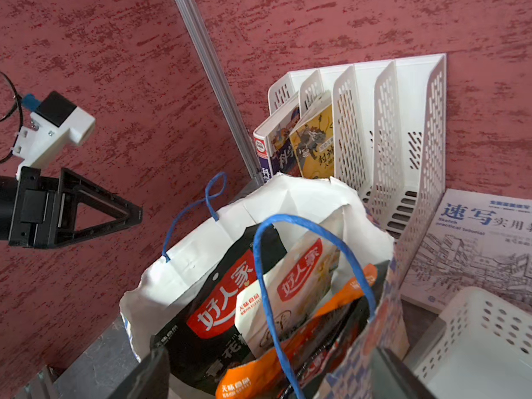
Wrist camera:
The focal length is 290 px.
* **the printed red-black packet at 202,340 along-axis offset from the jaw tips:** 159 mm.
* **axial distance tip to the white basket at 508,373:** 179 mm.
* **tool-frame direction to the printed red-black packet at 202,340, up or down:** Down.
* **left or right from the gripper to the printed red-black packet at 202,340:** Left.
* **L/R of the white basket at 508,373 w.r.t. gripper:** Right.
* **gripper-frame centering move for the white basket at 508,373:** 305 mm to the right, then 257 mm down.
